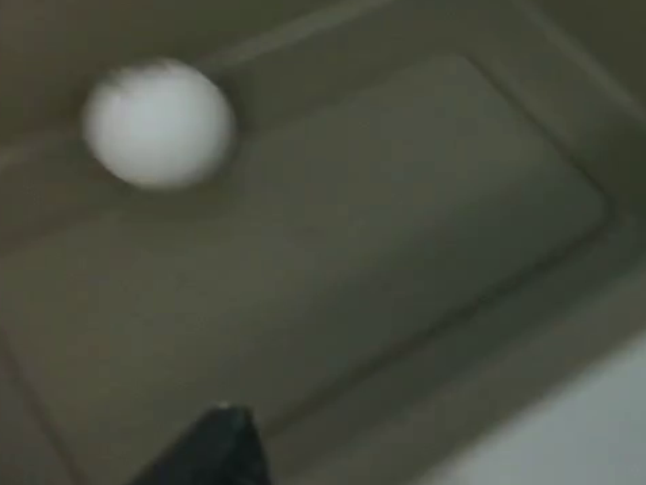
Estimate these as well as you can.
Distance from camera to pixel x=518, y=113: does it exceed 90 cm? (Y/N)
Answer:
N
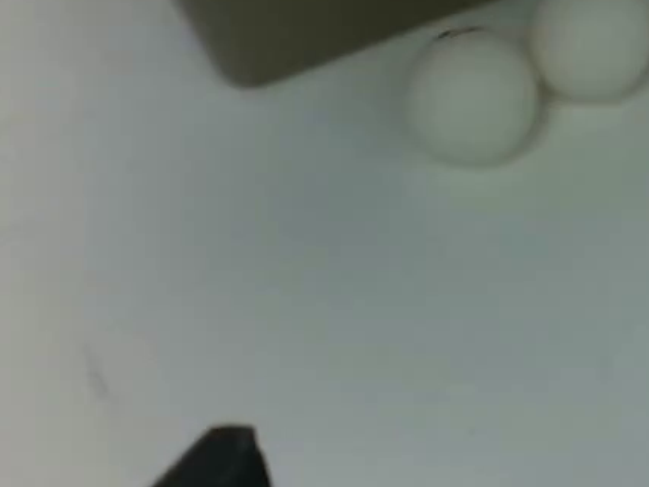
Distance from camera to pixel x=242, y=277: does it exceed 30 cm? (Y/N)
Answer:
Y
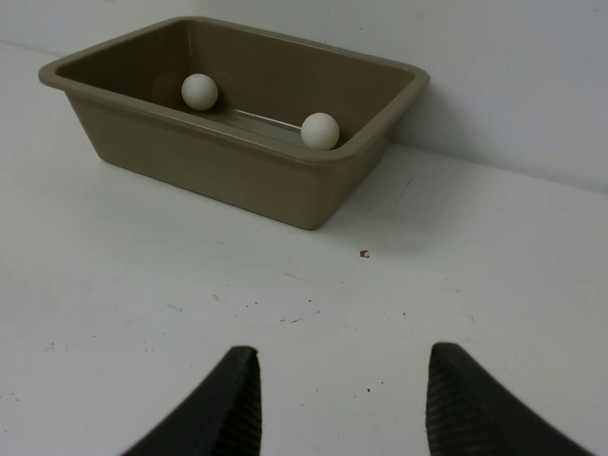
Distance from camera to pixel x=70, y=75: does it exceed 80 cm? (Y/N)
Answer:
N
